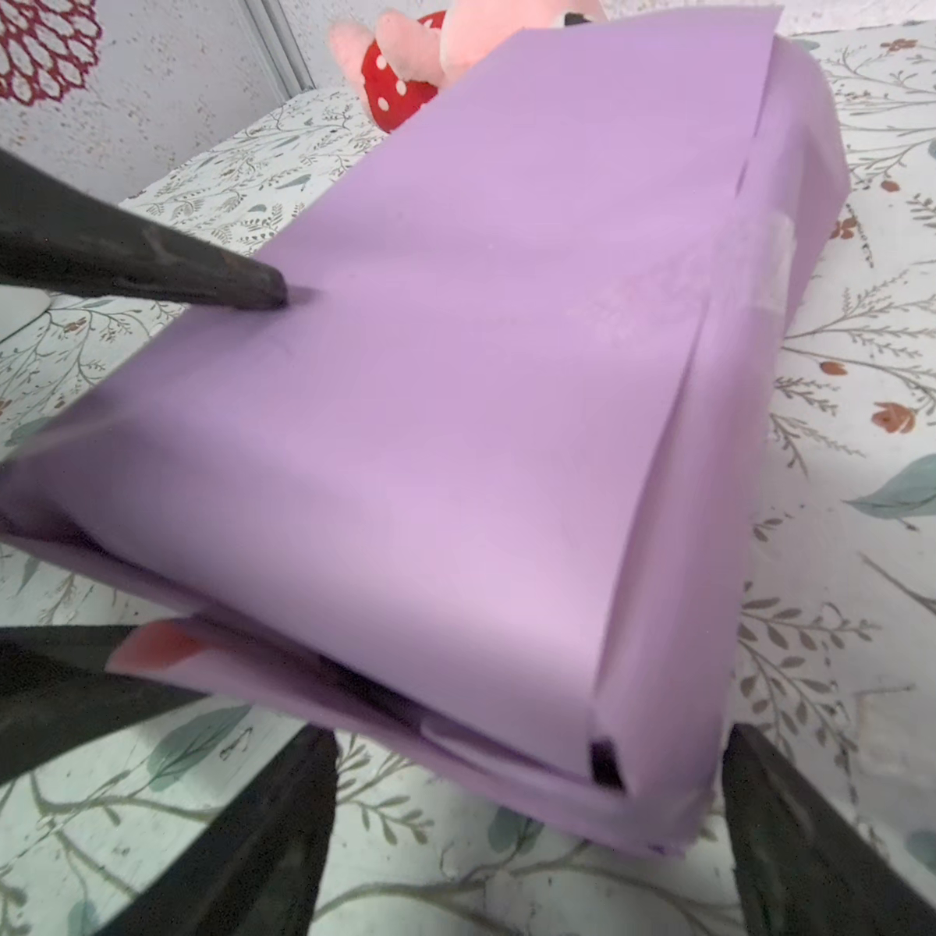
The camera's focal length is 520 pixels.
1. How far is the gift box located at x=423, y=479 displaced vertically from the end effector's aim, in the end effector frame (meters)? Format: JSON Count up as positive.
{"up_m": 0.052}
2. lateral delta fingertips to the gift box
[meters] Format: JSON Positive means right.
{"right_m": -0.014}
